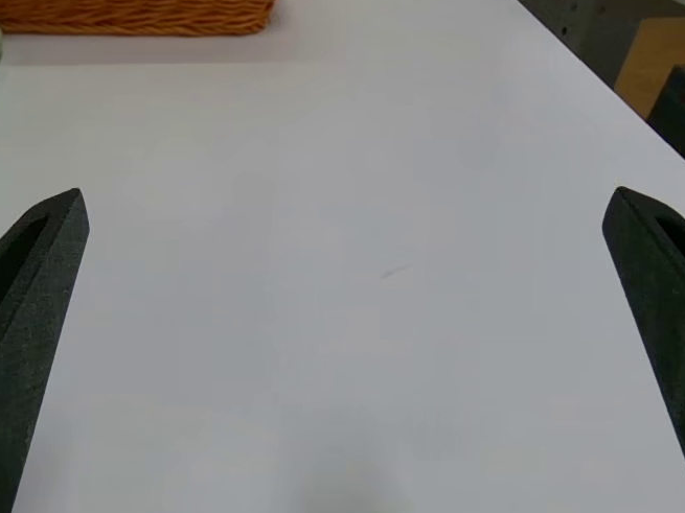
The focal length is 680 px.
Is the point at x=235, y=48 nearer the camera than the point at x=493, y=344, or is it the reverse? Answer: point at x=493, y=344
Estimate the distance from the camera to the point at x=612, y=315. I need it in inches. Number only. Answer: 12.0
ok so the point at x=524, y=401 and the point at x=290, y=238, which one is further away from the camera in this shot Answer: point at x=290, y=238
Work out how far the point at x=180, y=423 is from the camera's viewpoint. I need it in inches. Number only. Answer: 9.3
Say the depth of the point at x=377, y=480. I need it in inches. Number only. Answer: 9.1
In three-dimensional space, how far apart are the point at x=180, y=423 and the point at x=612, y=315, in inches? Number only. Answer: 7.5
